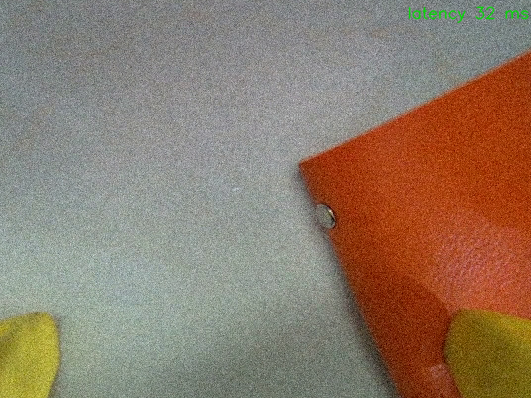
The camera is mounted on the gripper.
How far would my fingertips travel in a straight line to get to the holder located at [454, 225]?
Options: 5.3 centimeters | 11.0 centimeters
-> 5.3 centimeters
